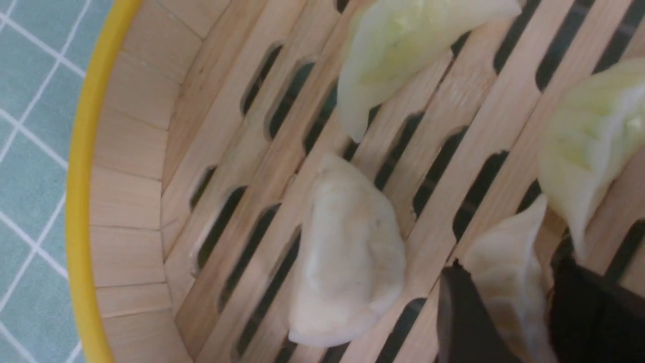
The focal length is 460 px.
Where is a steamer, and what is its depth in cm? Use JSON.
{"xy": [207, 127], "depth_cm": 17.0}
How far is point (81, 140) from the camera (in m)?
0.136
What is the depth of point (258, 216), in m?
0.162
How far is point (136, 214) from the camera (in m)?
0.159
